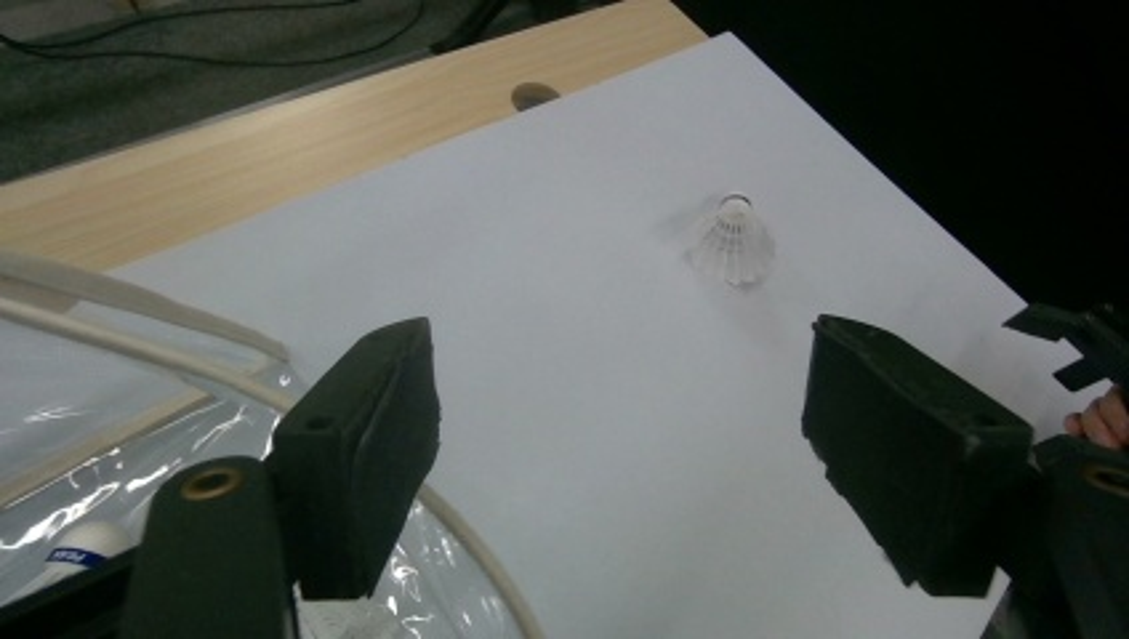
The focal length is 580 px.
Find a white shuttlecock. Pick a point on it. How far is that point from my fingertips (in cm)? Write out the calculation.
Where the fingertips would meet: pixel (614, 357), depth ≈ 11.4 cm
White shuttlecock: pixel (736, 248), depth ≈ 46.6 cm
Forward = object depth − fingertip depth = 46.6 − 11.4 = 35.2 cm
Right of the fingertips ≈ 12.8 cm
Down from the fingertips ≈ -6.5 cm
Straight-line distance = √(forward² + right² + down²) = √(35.2² + 12.8² + (-6.5)²) = 38.0 cm
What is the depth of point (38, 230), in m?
0.344
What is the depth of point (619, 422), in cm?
37.3
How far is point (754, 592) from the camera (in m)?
0.346
